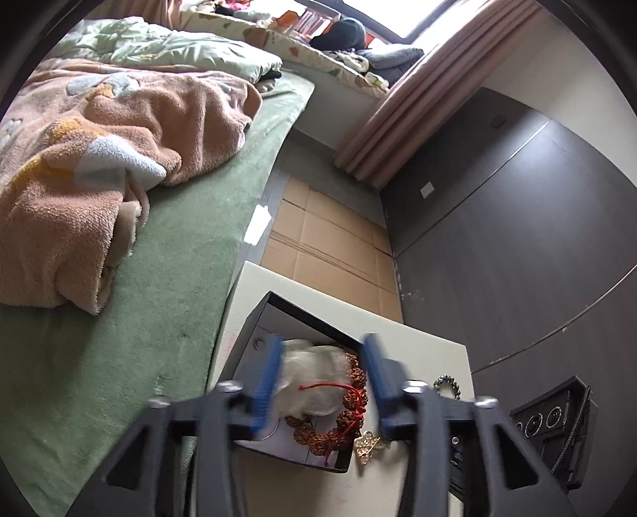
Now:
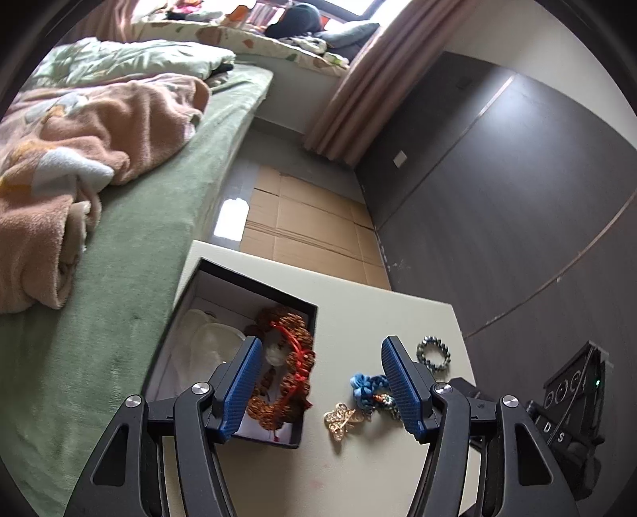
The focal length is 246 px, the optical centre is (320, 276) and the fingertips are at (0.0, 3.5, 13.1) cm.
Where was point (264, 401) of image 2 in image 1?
[313, 428]
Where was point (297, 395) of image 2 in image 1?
[354, 429]
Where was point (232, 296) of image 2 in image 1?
[285, 325]
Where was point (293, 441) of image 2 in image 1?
[340, 466]
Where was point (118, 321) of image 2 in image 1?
[165, 337]
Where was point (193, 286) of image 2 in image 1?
[257, 317]
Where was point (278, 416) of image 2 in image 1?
[332, 445]
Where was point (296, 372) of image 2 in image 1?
[354, 409]
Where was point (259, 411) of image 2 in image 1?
[310, 438]
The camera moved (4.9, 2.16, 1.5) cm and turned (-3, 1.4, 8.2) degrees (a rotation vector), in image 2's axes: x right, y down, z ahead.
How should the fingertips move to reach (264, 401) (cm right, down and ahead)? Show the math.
Same point in image 1: (313, 428)
Lens distortion: too large to triangulate
Depth by eye ~ 17.4 cm
Right of the camera ~ -4.5 cm
Down from the camera ~ 9.9 cm
Offset = (right, down, depth) - fingertips = (-4.5, 9.9, 17.4) - (0.0, 3.5, 13.1) = (-4.5, 6.4, 4.3) cm
Between the fingers? no
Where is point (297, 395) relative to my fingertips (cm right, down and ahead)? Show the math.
Same point in image 1: (354, 429)
Lens distortion: too large to triangulate
Depth by eye ~ 14.2 cm
Right of the camera ~ -1.4 cm
Down from the camera ~ 7.5 cm
Offset = (right, down, depth) - fingertips = (-1.4, 7.5, 14.2) - (0.0, 3.5, 13.1) = (-1.4, 4.0, 1.1) cm
Between the fingers? no
